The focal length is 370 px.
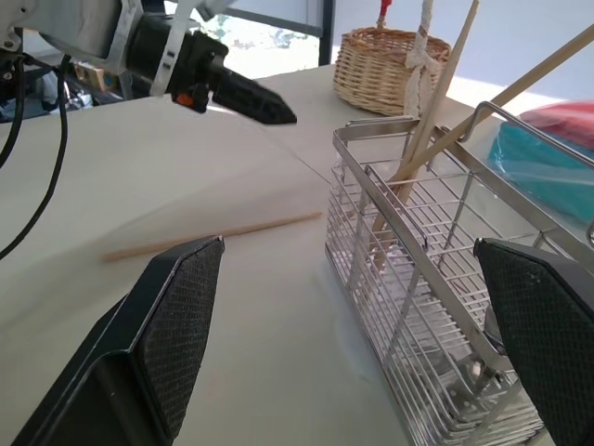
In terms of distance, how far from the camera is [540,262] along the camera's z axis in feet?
0.249

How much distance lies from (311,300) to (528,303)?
0.808 feet

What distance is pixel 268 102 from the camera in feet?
1.054

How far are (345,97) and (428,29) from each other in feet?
0.536

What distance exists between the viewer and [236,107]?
31.9cm

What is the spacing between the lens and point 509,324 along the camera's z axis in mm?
85

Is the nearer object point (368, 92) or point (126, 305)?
point (126, 305)

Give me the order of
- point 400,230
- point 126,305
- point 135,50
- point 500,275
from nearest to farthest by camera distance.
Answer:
point 126,305, point 500,275, point 400,230, point 135,50

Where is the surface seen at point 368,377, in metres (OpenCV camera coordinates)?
(0.054, 0.113, 0.263)

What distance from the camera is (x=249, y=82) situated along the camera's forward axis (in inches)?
12.38

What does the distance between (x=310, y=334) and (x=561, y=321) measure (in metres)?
0.236

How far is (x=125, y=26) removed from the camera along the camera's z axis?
0.264 metres

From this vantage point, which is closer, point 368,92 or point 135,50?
point 135,50

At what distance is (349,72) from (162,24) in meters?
0.420

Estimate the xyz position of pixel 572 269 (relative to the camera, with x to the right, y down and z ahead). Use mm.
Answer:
(55, 10, 72)

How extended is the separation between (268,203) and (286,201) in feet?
0.069

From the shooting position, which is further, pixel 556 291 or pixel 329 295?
pixel 329 295

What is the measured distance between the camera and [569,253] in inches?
7.71

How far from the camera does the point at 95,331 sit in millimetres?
61

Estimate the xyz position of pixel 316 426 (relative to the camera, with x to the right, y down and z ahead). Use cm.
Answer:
(1.5, 13.3, 23.7)

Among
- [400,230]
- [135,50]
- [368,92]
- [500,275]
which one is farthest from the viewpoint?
[368,92]

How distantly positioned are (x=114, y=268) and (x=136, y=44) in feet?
0.634

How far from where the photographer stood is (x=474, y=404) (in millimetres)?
169
